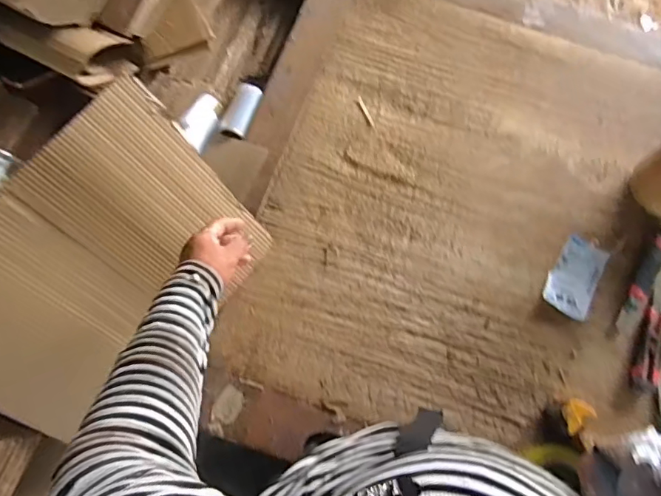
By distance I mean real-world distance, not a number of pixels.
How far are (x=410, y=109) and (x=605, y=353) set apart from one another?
528mm

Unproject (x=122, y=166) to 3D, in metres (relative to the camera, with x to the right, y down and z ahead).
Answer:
(-0.285, -0.112, 0.680)

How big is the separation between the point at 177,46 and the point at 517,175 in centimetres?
60.1

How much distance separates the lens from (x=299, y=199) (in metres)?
0.86

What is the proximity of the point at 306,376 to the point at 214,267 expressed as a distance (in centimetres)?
29.0

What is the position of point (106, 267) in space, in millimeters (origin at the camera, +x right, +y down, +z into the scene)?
(-297, 24, 666)

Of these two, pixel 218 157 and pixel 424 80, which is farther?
pixel 424 80

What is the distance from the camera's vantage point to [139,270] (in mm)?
700

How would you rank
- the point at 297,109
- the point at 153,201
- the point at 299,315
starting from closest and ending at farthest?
the point at 153,201
the point at 299,315
the point at 297,109

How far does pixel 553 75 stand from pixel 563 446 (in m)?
0.65

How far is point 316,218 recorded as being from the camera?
33.58 inches

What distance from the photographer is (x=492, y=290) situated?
2.705ft

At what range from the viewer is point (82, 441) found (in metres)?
0.38

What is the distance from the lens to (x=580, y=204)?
871 millimetres

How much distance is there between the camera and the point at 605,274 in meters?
0.83

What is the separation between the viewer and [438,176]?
88.5 centimetres

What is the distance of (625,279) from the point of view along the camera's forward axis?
0.83m

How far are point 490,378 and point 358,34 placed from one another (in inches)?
26.29

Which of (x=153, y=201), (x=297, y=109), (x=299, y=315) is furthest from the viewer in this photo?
(x=297, y=109)

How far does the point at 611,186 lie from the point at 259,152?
0.63 meters

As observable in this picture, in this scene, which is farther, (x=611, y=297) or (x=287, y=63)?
(x=287, y=63)

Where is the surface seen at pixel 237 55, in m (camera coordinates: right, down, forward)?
(-0.176, -0.366, 0.934)
